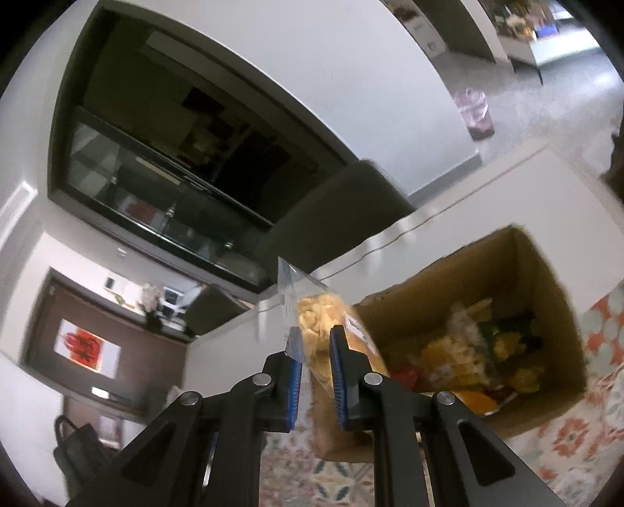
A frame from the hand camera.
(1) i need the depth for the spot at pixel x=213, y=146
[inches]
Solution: 48.2
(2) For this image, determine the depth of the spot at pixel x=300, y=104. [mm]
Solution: 860
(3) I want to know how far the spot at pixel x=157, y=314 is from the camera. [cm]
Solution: 180.4
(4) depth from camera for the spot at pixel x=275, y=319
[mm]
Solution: 580
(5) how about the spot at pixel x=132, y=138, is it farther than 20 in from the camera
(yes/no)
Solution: yes
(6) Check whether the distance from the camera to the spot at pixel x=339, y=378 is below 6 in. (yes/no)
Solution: yes
